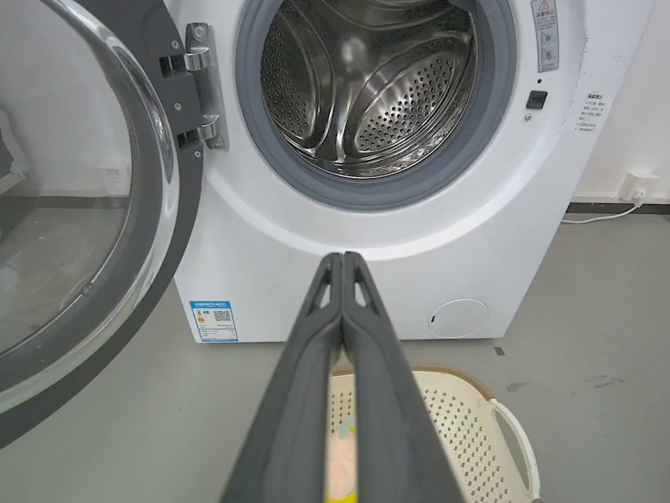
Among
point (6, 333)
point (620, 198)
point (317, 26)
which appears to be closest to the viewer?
point (6, 333)

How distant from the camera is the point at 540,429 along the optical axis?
55.7 cm

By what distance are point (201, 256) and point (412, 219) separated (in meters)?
0.324

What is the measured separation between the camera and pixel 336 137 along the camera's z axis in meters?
0.808

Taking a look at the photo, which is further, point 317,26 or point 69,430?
point 317,26

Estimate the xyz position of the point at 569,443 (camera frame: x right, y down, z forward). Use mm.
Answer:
(386, 319, 539)

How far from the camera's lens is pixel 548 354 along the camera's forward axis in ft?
2.223

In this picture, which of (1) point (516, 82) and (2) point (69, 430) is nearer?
(1) point (516, 82)

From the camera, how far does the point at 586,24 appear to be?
0.344 metres

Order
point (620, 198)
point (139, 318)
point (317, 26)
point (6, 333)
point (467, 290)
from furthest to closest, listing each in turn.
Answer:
point (620, 198) → point (317, 26) → point (467, 290) → point (139, 318) → point (6, 333)

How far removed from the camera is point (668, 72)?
844 mm

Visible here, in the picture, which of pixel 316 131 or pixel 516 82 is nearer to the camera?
pixel 516 82

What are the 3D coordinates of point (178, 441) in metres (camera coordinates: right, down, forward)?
(-0.246, 0.298, 0.539)

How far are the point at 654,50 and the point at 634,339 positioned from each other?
0.765 meters

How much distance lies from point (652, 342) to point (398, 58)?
32.68 inches

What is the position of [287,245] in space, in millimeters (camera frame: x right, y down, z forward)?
(-74, -8, 515)

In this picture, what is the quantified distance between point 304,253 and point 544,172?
36.0cm

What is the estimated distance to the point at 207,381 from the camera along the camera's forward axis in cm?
62.0

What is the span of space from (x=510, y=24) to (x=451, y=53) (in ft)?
1.207

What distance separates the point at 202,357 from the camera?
2.167ft

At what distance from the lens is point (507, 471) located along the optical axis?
394 millimetres

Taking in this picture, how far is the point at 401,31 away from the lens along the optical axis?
26.38 inches

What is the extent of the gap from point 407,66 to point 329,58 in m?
0.168
